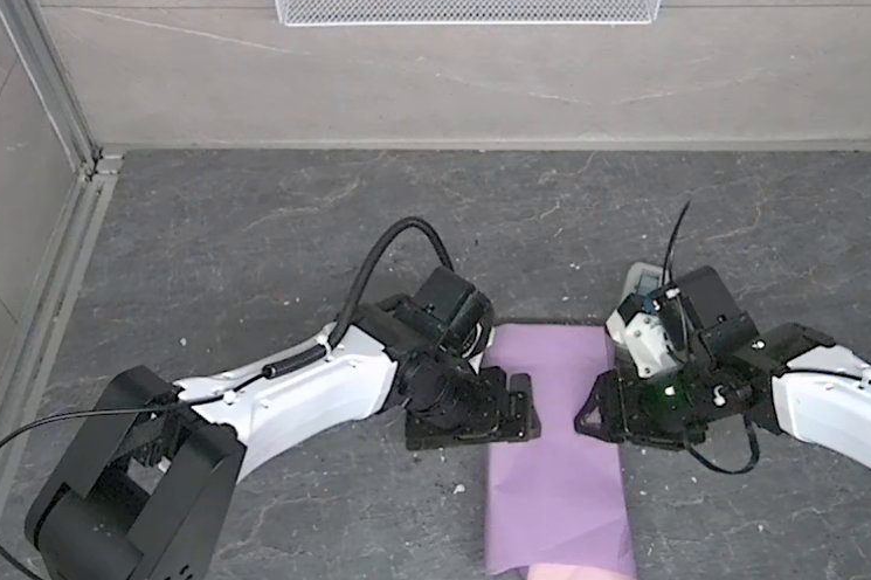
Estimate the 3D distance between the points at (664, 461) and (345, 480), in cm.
34.8
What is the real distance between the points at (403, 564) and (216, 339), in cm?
35.5
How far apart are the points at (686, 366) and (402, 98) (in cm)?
59.8
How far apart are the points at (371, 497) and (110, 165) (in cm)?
65.0
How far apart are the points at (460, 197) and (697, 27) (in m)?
0.383
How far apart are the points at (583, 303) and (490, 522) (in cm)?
33.2
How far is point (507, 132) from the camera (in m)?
1.255
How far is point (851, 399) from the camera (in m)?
0.578
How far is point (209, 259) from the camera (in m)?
1.108
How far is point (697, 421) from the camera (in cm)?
75.8
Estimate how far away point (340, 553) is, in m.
0.866
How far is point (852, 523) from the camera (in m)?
0.891
